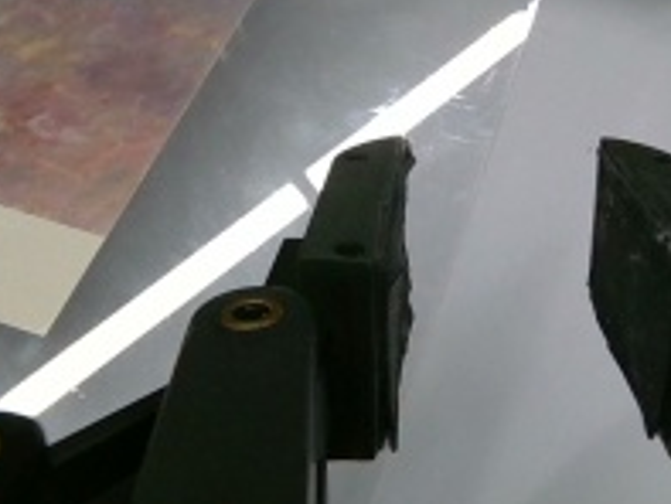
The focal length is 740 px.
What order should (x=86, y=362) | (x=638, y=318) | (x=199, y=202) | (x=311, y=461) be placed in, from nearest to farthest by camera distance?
(x=311, y=461) → (x=638, y=318) → (x=86, y=362) → (x=199, y=202)

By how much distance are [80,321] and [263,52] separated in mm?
104

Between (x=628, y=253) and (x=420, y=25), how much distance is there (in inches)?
7.00

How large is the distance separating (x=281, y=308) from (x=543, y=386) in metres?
0.106

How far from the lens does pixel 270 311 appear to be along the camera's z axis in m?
0.075

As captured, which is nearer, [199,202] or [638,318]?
[638,318]

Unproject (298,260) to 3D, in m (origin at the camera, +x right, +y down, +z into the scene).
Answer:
(-0.004, 0.001, 0.079)

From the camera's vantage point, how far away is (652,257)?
0.078 metres

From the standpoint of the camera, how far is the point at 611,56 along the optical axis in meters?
0.236

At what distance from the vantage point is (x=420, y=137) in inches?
8.41

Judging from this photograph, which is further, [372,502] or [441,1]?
[441,1]

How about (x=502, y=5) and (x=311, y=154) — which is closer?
(x=311, y=154)

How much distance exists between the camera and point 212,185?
205 mm

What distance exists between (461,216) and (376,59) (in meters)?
0.069

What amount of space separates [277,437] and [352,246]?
0.089 feet

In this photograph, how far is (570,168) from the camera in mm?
204

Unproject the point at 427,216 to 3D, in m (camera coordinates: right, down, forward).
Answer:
(0.025, -0.010, 0.196)

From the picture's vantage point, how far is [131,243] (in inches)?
7.62

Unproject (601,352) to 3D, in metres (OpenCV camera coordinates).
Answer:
(0.062, 0.024, 0.168)

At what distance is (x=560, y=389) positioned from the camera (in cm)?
16.3

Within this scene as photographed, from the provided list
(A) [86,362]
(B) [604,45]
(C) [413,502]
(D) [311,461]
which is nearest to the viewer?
(D) [311,461]

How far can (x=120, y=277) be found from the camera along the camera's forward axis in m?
0.187
